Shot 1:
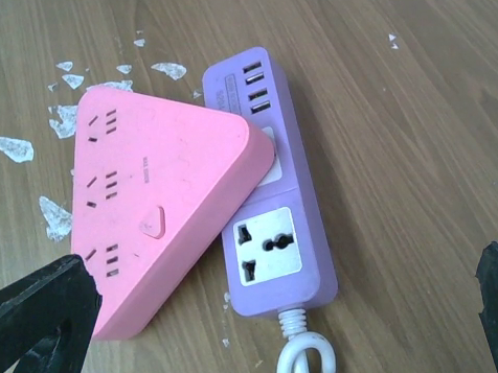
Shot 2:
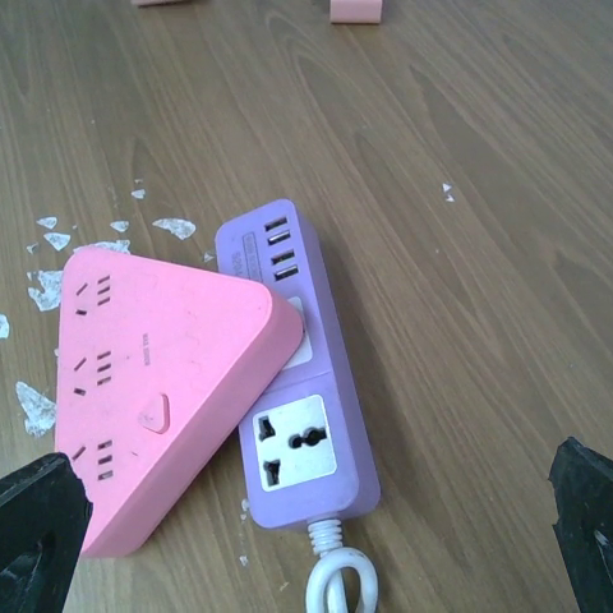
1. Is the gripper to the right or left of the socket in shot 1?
right
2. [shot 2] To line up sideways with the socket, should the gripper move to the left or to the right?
left
